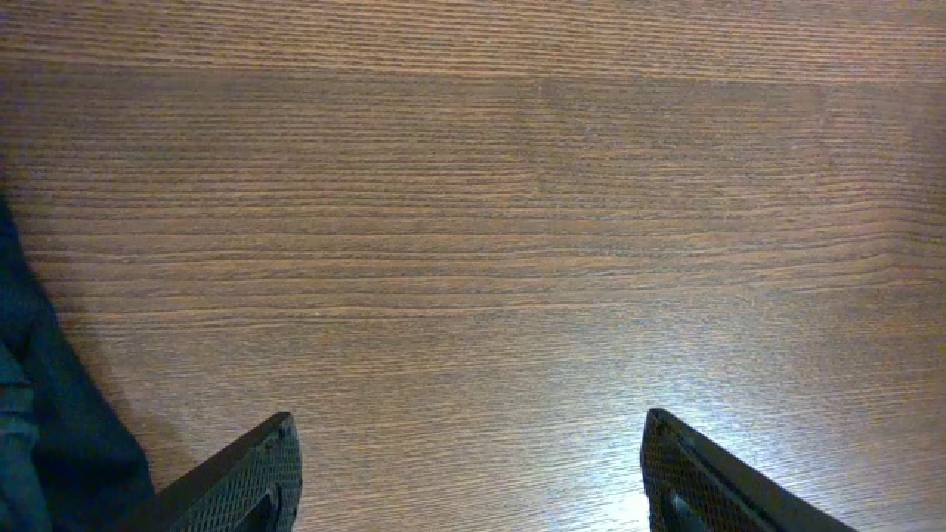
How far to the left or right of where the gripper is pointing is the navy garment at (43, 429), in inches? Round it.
6 in to the left.
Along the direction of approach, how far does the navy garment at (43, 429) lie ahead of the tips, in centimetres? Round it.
Around 6 cm.
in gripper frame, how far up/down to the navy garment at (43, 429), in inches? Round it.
2 in down.
